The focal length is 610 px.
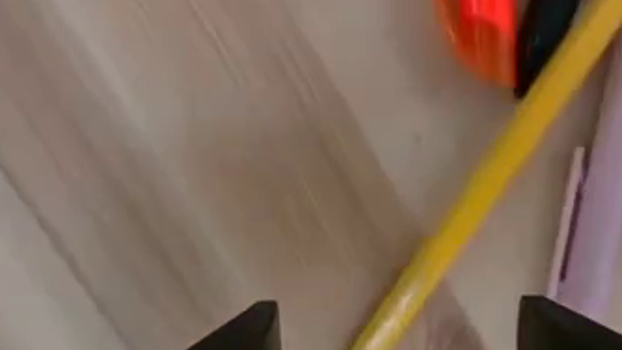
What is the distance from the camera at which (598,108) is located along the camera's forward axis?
0.13 m

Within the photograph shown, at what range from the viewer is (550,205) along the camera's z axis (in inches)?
5.33

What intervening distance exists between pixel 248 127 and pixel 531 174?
65mm

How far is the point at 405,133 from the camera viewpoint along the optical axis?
135mm

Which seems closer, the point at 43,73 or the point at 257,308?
the point at 257,308

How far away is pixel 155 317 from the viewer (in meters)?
0.14

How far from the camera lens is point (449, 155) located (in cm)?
13.5

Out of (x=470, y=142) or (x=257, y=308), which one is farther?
(x=470, y=142)

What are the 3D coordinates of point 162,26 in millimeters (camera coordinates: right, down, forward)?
(-32, -32, 135)

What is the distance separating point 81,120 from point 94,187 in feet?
0.05

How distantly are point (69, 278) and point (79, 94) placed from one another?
0.143 feet

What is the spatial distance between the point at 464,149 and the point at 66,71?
3.56 inches

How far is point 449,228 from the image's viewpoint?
0.13m

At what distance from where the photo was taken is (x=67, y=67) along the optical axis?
0.453ft

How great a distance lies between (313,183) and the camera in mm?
138

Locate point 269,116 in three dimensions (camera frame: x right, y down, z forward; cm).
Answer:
(-0.9, -1.3, 13.7)

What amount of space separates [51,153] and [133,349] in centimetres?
5.0

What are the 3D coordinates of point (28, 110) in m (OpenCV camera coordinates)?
(-0.063, -0.014, 0.140)

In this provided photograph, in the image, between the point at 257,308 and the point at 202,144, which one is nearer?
the point at 257,308

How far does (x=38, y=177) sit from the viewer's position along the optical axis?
142 mm
